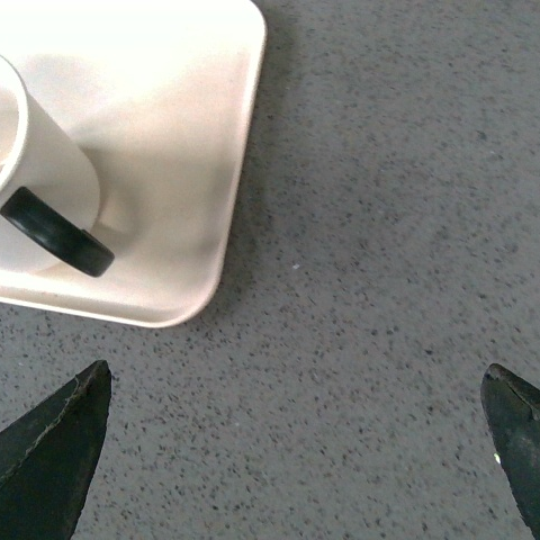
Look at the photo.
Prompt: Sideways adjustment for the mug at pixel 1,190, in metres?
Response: 0.11 m to the left.

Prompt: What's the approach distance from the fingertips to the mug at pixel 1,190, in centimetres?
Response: 10 cm.

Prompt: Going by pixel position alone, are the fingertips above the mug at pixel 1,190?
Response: No.

